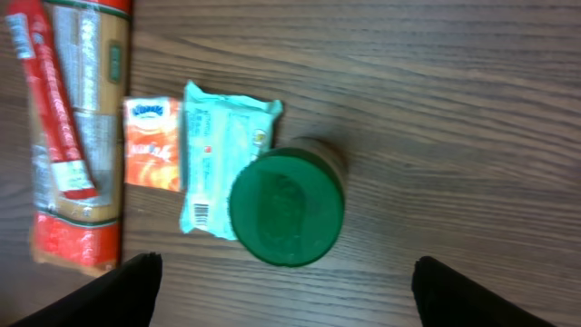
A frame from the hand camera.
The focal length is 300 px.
Would an on-camera flash light the green-lidded jar less strongly than the barcode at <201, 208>?
Answer: no
From the camera's view, to sweep the teal packet at <227, 123> away from the gripper, do you sweep to the right?
Answer: no
In a left-to-right mirrored copy of this picture, which half holds the barcode: right or left?
Answer: right
Would pushing the barcode toward the gripper mean moving it leftward in the camera's view?
Answer: no
